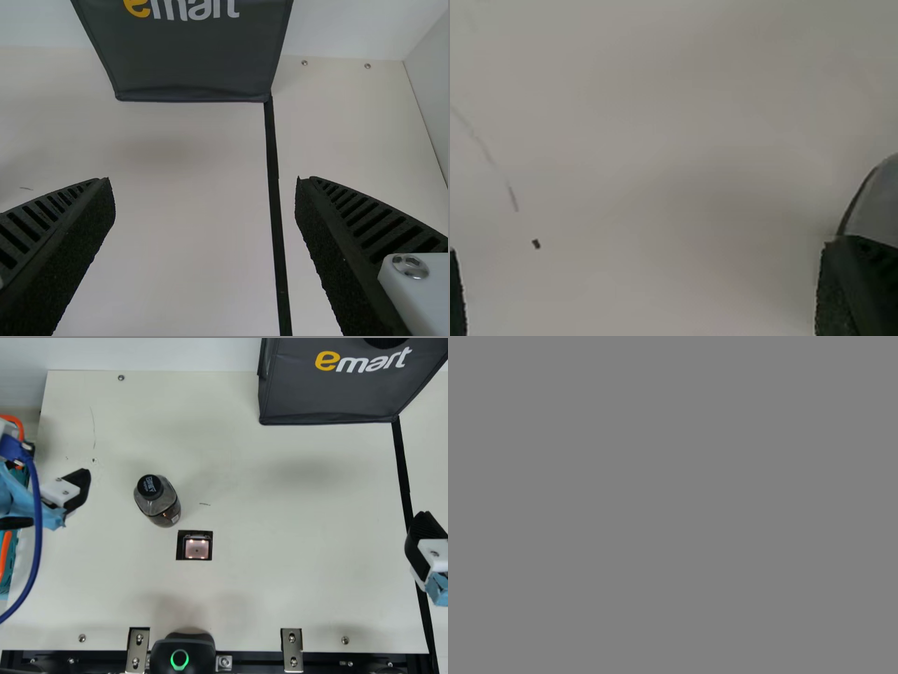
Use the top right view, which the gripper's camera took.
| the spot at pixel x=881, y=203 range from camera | 9.1 inches |
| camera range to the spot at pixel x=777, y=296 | 13.9 inches |
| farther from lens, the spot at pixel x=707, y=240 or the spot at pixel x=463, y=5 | the spot at pixel x=463, y=5 |
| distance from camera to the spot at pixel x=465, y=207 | 15.3 inches |
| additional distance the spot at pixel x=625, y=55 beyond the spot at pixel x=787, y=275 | 2.6 inches |
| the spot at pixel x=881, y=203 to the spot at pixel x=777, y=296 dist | 5.4 inches |
